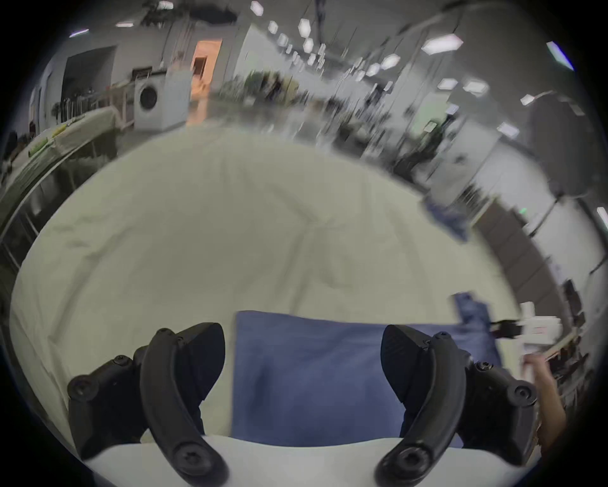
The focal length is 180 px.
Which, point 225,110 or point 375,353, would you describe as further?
point 225,110

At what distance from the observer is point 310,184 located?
18.52 inches

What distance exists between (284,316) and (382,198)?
55.7cm

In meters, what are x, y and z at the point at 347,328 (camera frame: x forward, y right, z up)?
(0.217, 0.058, -0.111)

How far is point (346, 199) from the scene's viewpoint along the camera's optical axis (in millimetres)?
479

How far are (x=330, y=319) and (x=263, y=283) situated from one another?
0.328 ft

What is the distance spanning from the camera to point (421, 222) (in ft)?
1.950

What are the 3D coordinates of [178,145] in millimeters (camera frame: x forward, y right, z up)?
(431, -406, 319)

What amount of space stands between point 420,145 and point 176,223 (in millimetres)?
3013

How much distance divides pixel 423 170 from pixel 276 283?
4.181 meters

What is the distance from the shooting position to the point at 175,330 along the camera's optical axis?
14.9cm

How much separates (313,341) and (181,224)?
25.9cm

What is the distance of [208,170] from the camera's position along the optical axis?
1.228ft

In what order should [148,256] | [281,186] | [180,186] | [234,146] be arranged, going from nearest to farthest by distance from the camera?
[148,256], [180,186], [281,186], [234,146]

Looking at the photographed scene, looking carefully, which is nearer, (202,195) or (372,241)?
(202,195)

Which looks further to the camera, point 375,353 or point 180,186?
point 180,186

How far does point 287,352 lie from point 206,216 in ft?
0.804

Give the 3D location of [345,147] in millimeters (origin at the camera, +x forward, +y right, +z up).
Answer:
(3191, 835, 1916)

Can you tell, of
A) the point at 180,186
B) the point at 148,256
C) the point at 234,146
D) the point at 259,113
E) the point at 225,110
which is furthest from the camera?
the point at 259,113

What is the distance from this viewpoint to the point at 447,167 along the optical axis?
239.5 centimetres

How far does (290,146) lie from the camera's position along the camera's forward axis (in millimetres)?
678

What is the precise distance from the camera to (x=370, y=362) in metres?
0.190

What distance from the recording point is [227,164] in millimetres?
420
